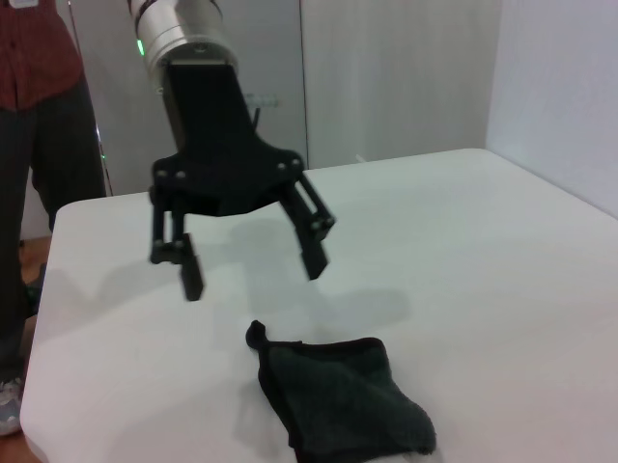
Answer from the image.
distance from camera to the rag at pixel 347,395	378 mm
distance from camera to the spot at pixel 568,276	542 mm
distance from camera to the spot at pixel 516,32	740 mm
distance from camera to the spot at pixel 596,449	364 mm
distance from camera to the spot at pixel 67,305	516 mm
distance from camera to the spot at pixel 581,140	664 mm
